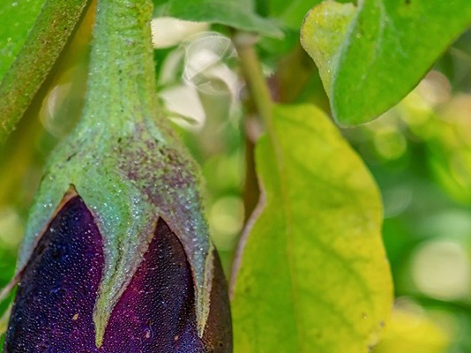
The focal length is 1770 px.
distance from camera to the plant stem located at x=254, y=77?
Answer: ~54.4 cm.
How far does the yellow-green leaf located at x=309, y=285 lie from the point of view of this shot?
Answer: ~52.0 cm.
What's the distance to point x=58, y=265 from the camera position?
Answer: ~44.6 cm.
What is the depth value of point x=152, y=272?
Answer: ~44.5 cm.
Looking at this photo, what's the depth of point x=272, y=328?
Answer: ~51.2 cm.
